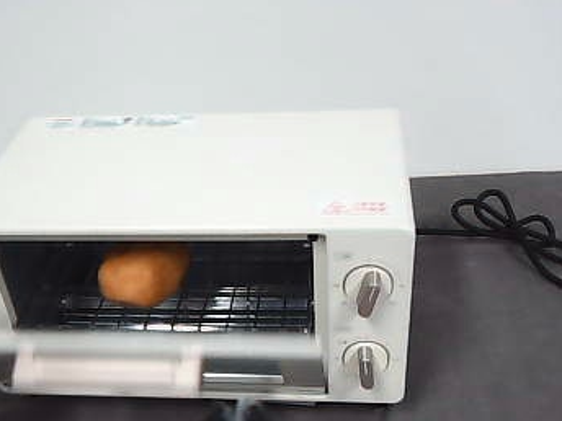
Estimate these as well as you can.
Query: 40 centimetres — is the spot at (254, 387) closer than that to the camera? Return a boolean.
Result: false
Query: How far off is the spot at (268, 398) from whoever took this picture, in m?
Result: That's 0.635 metres.
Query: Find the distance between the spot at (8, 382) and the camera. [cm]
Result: The camera is 63.9 centimetres from the spot at (8, 382).
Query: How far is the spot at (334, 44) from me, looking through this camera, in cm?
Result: I'd estimate 92.5 centimetres.
